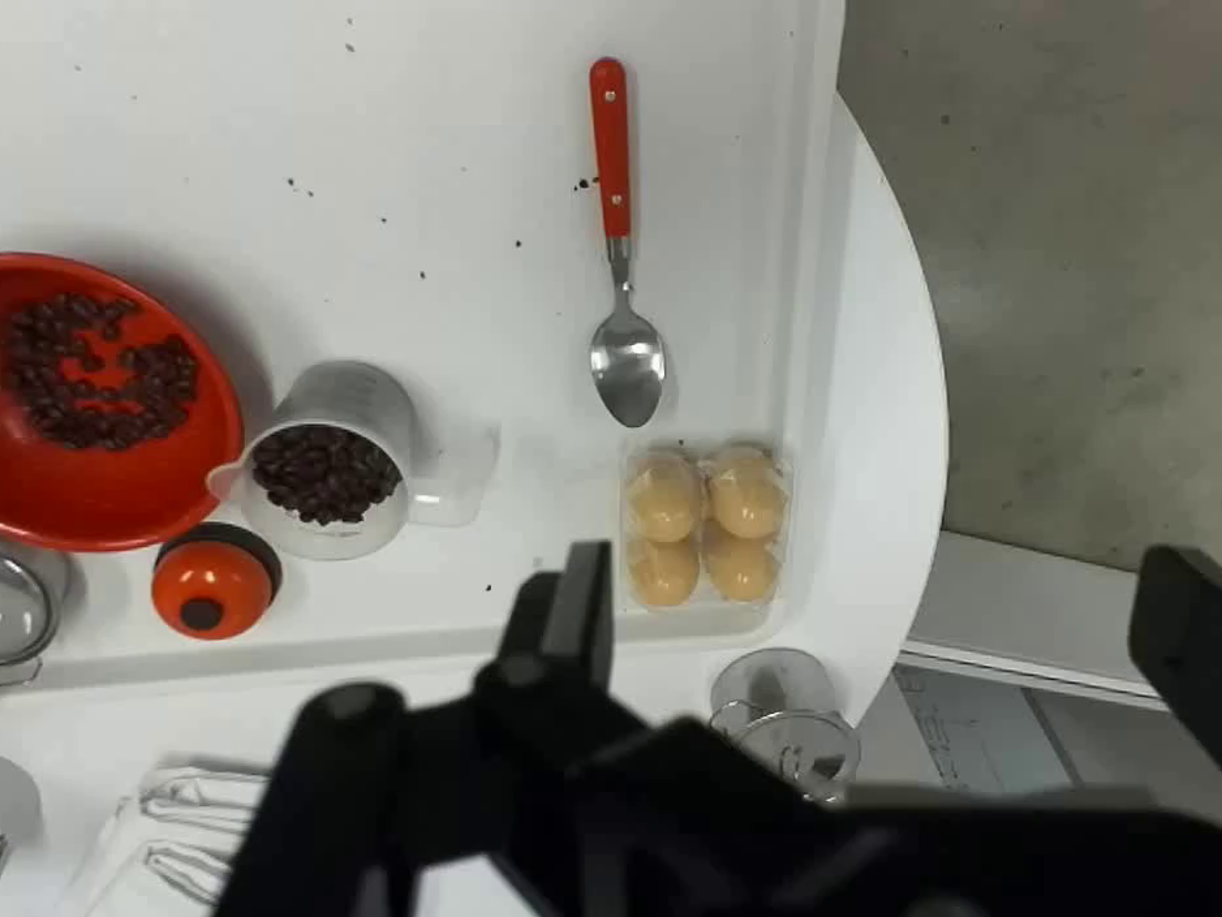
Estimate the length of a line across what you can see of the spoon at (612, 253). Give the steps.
Actual size ~ 18.9 cm
Opposite edges: (588, 78), (637, 427)
Apparent size = sqrt((637 - 588)**2 + (427 - 78)**2) = 352 px
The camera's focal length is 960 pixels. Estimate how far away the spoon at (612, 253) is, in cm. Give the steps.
Distance from the camera = focal length * actual size / apparent size = 960 * 18.9 / 352 = 51.5 cm
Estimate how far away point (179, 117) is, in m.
0.45
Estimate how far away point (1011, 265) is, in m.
1.44
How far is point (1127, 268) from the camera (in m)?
1.46
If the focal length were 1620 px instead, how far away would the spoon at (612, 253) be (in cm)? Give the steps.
Distance from the camera = focal length * actual size / apparent size = 1620 * 18.9 / 352 = 87.0 cm
